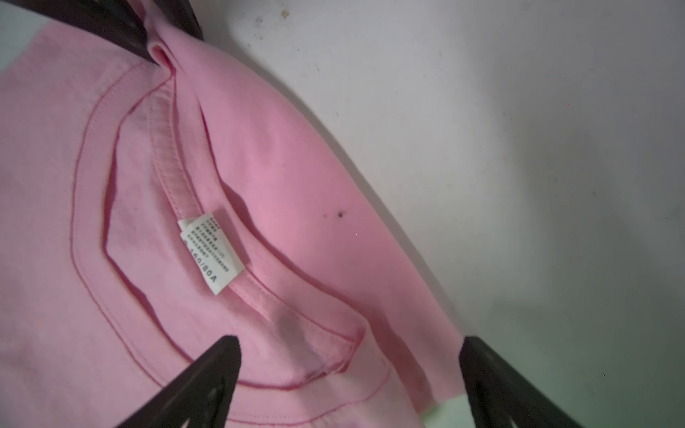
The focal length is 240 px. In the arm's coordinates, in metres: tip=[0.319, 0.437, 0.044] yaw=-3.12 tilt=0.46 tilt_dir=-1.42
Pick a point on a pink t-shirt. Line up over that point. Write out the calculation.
Pink t-shirt: pixel (259, 166)
Spot straight below the gripper: (348, 322)
Offset right in the image: about -0.044 m
Offset up in the image: about 0.071 m
Image right, in the arm's axes = (cos(yaw), sin(yaw)) = (cos(-3.12), sin(-3.12)) = (-1.000, -0.022)
Image up, in the arm's axes = (-sin(yaw), cos(yaw)) = (0.022, -1.000)
Move = offset right * image right + offset up * image up = -0.044 * (-1.000, -0.022) + 0.071 * (0.022, -1.000) = (0.046, -0.070) m
New position = tip + move = (0.319, 0.437) + (0.046, -0.070) = (0.365, 0.367) m
Length of the move = sqrt(0.046^2 + (-0.070)^2) = 0.084 m
Lined up before the move (within 0.02 m)? 0.084 >= 0.02, so no
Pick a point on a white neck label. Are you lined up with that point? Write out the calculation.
White neck label: pixel (211, 255)
Spot straight below the gripper: (348, 322)
Offset right in the image: about -0.064 m
Offset up in the image: about 0.031 m
Image right, in the arm's axes = (cos(yaw), sin(yaw)) = (cos(-3.12), sin(-3.12)) = (-1.000, -0.022)
Image up, in the arm's axes = (-sin(yaw), cos(yaw)) = (0.022, -1.000)
Move = offset right * image right + offset up * image up = -0.064 * (-1.000, -0.022) + 0.031 * (0.022, -1.000) = (0.065, -0.030) m
New position = tip + move = (0.319, 0.437) + (0.065, -0.030) = (0.384, 0.407) m
Length of the move = sqrt(0.065^2 + (-0.030)^2) = 0.072 m
Lined up (within 0.02 m)? 0.072 >= 0.02, so no
